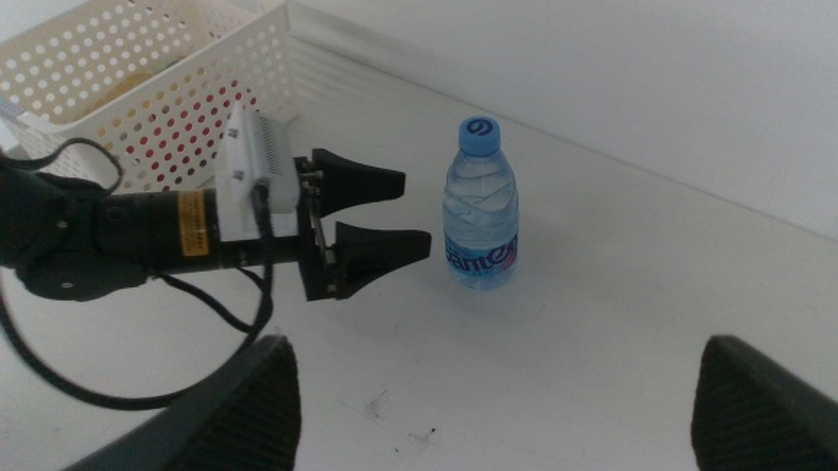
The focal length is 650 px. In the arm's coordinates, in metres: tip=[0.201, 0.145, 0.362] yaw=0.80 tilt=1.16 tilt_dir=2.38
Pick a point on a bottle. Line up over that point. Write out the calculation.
Bottle: pixel (481, 204)
Going straight down, the gripper lands: below the picture
Gap right in the picture ≈ 0.002 m
Gap up in the picture ≈ 0.309 m
Picture right, in the arm's axes = (cos(yaw), sin(yaw)) = (cos(0.80), sin(0.80)) = (0.697, 0.717)
Picture up, in the arm's axes = (-sin(yaw), cos(yaw)) = (-0.717, 0.697)
Move = gap right × picture right + gap up × picture up = 0.002 × (0.697, 0.717) + 0.309 × (-0.717, 0.697) = (-0.220, 0.217) m
Goal = tip + move = (0.201, 0.145) + (-0.220, 0.217) = (-0.019, 0.362) m
Length of the move = √((-0.220)² + 0.217²) = 0.309 m
Lined up before the move (within 0.02 m)? 0.309 ≥ 0.02, so no
